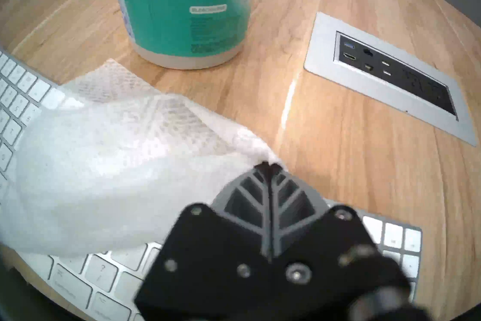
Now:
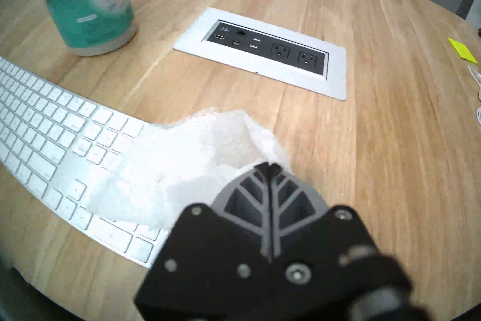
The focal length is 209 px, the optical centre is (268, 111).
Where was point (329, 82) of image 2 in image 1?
[461, 123]
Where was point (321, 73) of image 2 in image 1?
[452, 111]
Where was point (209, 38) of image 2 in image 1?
[339, 58]
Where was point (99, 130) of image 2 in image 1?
hidden
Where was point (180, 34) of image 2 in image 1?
[305, 48]
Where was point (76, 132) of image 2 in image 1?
hidden
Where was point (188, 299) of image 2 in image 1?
on the gripper
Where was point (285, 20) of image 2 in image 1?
[398, 39]
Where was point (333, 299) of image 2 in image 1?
on the gripper
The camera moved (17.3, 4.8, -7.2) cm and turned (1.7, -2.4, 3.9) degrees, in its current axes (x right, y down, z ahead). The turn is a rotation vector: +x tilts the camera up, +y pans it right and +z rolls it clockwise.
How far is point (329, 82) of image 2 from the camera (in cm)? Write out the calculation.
In image 1: (461, 123)
Lens distortion: too large to triangulate
Depth ≈ 29.3 cm
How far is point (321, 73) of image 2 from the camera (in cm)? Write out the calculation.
In image 1: (452, 111)
Lens distortion: too large to triangulate
Depth ≈ 30.1 cm
